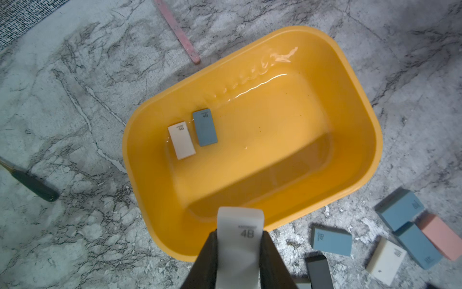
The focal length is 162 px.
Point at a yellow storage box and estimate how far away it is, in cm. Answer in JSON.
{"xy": [350, 82], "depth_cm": 15.3}
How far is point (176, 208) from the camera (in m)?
0.203
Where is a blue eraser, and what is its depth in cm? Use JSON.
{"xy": [205, 127], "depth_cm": 21.4}
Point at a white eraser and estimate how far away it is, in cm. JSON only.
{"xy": [240, 225], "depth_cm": 7.8}
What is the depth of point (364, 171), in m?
0.149
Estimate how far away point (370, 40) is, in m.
0.209
